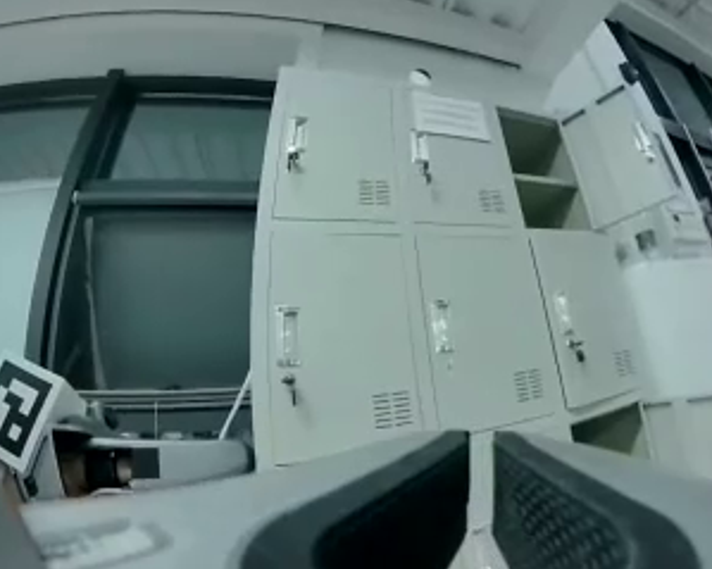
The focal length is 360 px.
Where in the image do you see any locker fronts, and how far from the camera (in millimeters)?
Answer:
422,284, 745 mm
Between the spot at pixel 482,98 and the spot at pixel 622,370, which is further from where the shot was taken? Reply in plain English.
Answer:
Depth comparison of the spot at pixel 622,370 and the spot at pixel 482,98: the farther is the spot at pixel 482,98.
